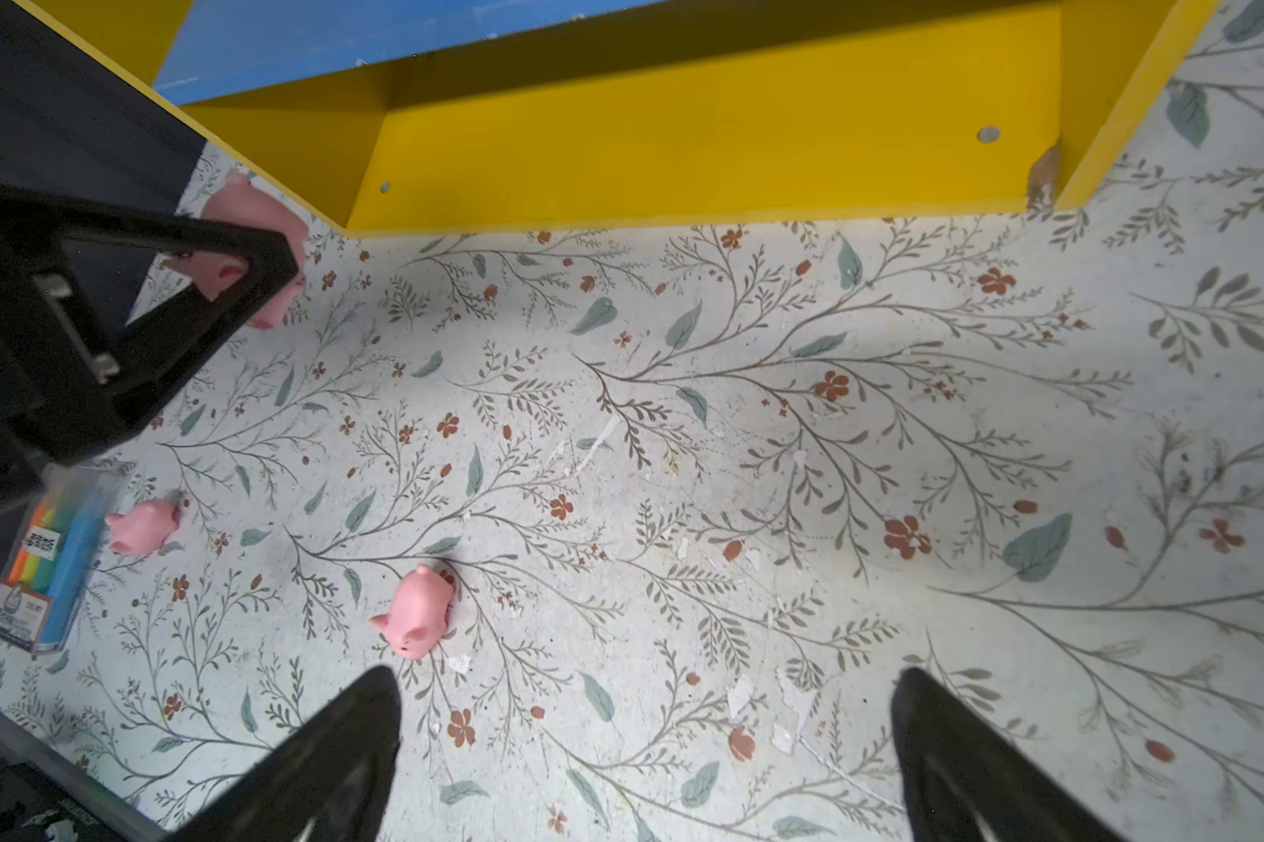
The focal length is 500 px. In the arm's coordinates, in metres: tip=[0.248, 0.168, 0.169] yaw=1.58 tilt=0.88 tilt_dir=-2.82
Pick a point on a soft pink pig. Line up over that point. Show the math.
Soft pink pig: pixel (240, 203)
Where the gripper would land: (756, 641)
Error right in the picture: about -0.151 m
Error up in the picture: about 0.142 m
Picture right, in the arm's axes = (cos(yaw), sin(yaw)) = (cos(1.58), sin(1.58)) = (-0.009, 1.000)
Picture up, in the arm's axes = (-sin(yaw), cos(yaw)) = (-1.000, -0.009)
Move = error right * picture right + error up * picture up = -0.151 * (-0.009, 1.000) + 0.142 * (-1.000, -0.009) = (-0.141, -0.152) m
Goal = tip + move = (0.248, 0.168) + (-0.141, -0.152) = (0.107, 0.016) m
Distance to move = sqrt((-0.141)^2 + (-0.152)^2) = 0.207 m
Lined up before moving (within 0.02 m)? 0.207 >= 0.02, so no
